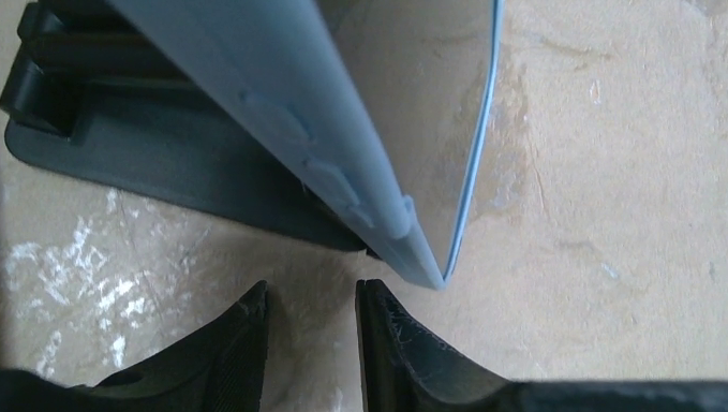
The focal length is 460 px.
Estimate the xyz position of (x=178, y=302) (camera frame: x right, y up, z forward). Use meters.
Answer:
(-0.059, -0.031, 0.144)

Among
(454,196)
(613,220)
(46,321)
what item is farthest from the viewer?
(613,220)

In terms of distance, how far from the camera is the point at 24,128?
129 mm

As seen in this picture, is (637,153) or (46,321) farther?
(637,153)

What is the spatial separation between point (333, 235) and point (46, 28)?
0.098 meters

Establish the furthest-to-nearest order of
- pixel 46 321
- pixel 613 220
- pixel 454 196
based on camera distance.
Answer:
1. pixel 613 220
2. pixel 454 196
3. pixel 46 321

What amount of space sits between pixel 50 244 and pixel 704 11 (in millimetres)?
278

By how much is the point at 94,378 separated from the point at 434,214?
0.121 metres

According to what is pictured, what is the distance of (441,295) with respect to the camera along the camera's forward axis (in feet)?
0.553

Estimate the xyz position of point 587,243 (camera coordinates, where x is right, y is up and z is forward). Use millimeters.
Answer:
(89, -15, 187)

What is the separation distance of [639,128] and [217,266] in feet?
0.589

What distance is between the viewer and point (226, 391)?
8.9 centimetres

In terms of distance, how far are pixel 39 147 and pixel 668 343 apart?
0.797ft

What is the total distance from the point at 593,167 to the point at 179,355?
171 millimetres

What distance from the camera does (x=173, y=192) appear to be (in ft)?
0.465

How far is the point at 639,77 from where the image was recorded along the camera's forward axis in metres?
0.200

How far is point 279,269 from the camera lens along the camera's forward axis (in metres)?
0.153

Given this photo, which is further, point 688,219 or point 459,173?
point 688,219

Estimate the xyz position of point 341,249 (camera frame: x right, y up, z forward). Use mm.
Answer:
(-8, -15, 158)

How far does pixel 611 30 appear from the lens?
19.7cm

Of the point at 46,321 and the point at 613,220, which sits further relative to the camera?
the point at 613,220

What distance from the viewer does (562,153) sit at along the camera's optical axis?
18.7 cm

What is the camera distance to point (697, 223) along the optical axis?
20.3 cm
